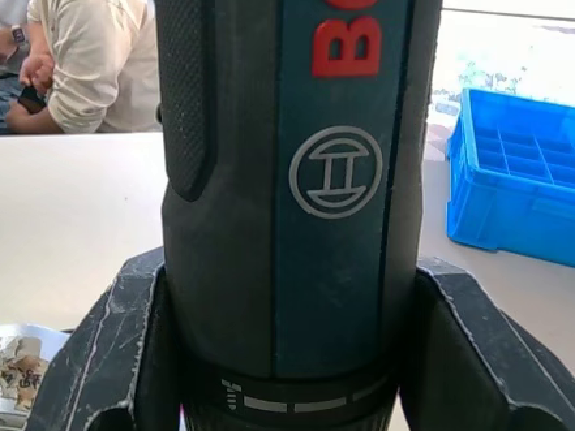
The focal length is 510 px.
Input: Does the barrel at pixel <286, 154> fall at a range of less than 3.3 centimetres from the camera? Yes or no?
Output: no
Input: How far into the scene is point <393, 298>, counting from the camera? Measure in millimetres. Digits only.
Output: 72
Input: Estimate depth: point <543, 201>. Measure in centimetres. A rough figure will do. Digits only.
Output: 45
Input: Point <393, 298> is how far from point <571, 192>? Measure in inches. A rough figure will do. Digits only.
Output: 17
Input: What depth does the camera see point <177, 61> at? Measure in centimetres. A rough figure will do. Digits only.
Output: 6
